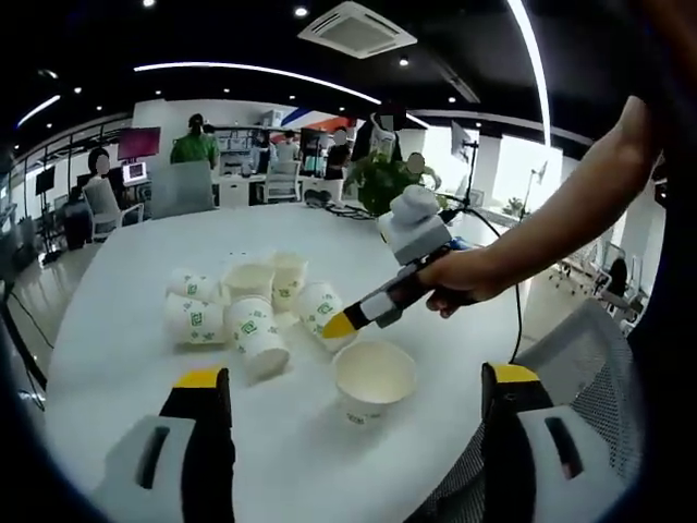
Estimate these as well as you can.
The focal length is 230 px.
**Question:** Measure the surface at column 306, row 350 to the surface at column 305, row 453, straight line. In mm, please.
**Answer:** 151 mm

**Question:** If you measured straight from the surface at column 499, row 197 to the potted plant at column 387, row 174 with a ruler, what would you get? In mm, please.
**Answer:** 5319 mm

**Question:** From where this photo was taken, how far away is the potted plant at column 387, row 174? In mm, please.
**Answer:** 762 mm

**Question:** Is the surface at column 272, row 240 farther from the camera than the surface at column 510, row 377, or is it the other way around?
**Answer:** The surface at column 272, row 240

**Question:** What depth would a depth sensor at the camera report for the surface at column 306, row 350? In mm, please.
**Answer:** 295 mm

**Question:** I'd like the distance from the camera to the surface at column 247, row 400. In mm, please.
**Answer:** 202 mm

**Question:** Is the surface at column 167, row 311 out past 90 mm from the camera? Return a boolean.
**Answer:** True

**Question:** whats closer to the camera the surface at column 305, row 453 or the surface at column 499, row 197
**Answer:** The surface at column 305, row 453

